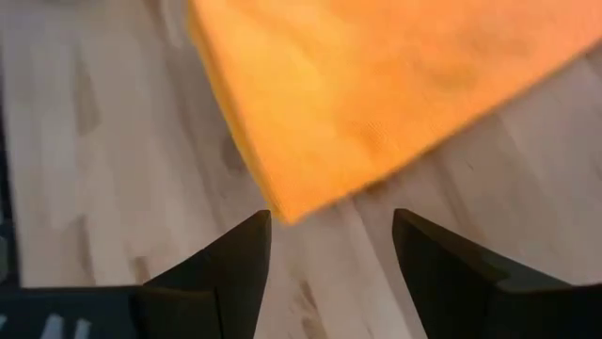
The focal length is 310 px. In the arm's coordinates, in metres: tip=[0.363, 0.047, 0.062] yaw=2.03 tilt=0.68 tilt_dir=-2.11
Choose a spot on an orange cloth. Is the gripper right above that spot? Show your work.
Orange cloth: at (352, 79)
Going straight down, the gripper lands at: (374, 225)
Error right in the picture ~ -0.004 m
Error up in the picture ~ 0.081 m
Picture right, in the arm's axes = (cos(yaw), sin(yaw)) = (cos(2.03), sin(2.03)) = (-0.443, 0.896)
Picture up, in the arm's axes = (-sin(yaw), cos(yaw)) = (-0.896, -0.443)
Move = error right * picture right + error up * picture up = -0.004 * (-0.443, 0.896) + 0.081 * (-0.896, -0.443) = (-0.071, -0.039) m
Goal = tip + move = (0.363, 0.047) + (-0.071, -0.039) = (0.292, 0.008) m
Distance to move = sqrt((-0.071)**2 + (-0.039)**2) = 0.081 m
Lined up (within 0.02 m)? 0.081 >= 0.02, so no
